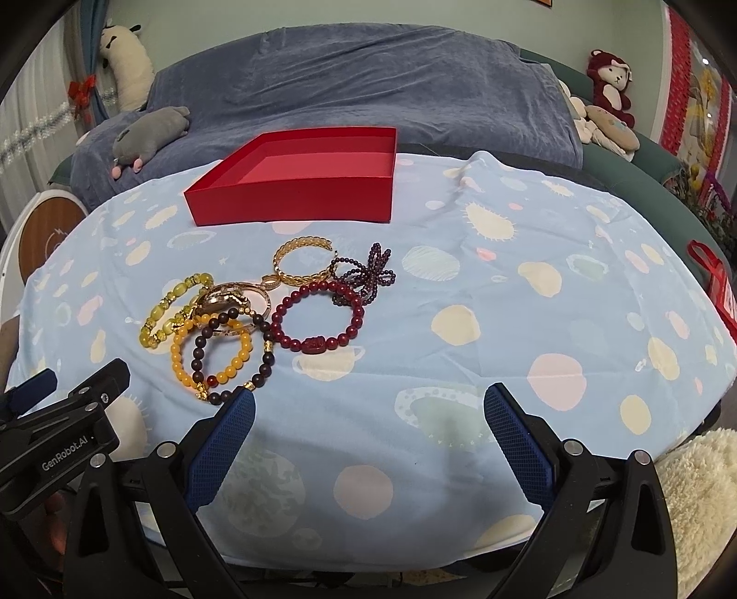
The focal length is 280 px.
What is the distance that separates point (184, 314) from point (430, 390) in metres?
0.20

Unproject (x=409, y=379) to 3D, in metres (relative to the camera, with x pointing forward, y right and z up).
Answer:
(0.167, 0.024, -0.042)

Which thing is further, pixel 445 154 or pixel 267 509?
pixel 445 154

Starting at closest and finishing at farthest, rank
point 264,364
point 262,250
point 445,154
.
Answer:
point 264,364 < point 262,250 < point 445,154

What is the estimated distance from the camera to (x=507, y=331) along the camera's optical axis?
0.19 m

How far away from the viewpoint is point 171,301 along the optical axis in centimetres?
21.6

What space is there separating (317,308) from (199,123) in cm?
148.7

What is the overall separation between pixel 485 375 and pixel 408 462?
73 mm

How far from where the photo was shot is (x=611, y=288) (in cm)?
22.0

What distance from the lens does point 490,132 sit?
840 millimetres

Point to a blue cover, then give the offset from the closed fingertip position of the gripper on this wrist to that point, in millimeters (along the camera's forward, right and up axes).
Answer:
(369, 83), offset (843, -6, 1038)

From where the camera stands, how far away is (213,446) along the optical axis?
0.07m

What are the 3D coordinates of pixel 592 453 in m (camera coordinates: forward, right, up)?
(0.123, 0.141, -0.091)

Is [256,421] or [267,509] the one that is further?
[256,421]

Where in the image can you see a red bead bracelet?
(318, 318)

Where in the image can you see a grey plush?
(152,132)

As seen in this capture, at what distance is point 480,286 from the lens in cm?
21.8

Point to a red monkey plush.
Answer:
[611,81]

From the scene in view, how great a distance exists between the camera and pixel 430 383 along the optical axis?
0.17 metres

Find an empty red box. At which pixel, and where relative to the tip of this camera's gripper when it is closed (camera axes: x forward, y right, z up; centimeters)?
[300,182], offset (12.5, -7.0, 16.1)

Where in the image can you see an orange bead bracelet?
[210,350]

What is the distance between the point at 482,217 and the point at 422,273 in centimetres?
12.6

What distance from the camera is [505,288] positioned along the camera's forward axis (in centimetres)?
21.7
